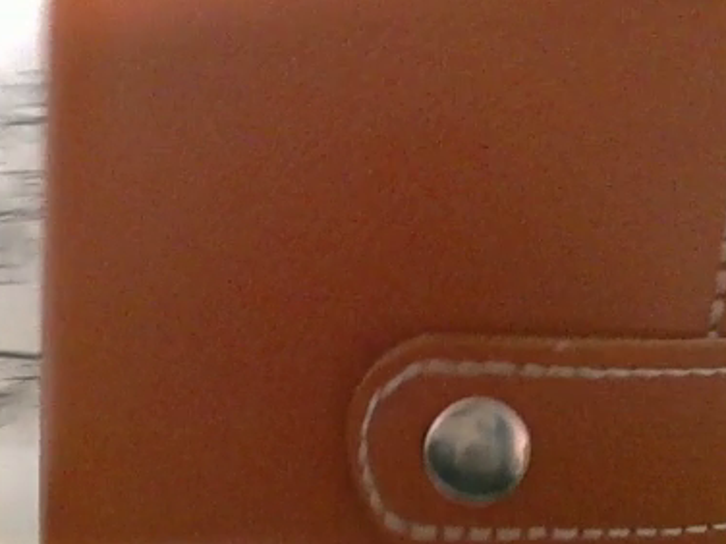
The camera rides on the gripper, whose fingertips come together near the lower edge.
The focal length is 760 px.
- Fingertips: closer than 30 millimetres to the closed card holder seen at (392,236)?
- nope
